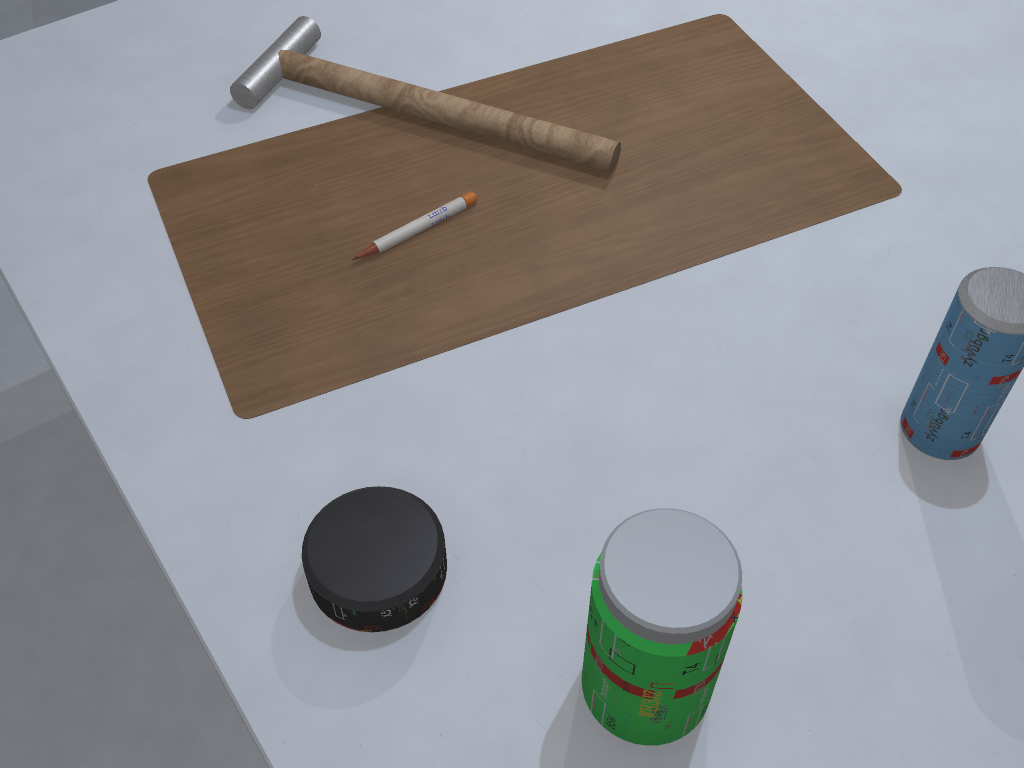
Of the can at pixel (969, 366) and the jar at pixel (659, 624), nearest the camera position is the jar.
As the crow flies, the pen at pixel (419, 225) to the can at pixel (969, 366) is 416 millimeters.
The pen at pixel (419, 225) sits 857 millimeters from the camera.
From the viewpoint of this photo, the hammer at pixel (412, 100) is 936 millimeters away.
The spot at pixel (646, 639) has a depth from the camera of 515 millimeters.
Of the spot at pixel (972, 366) and the spot at pixel (782, 220), the more distant from the viewpoint is the spot at pixel (782, 220).
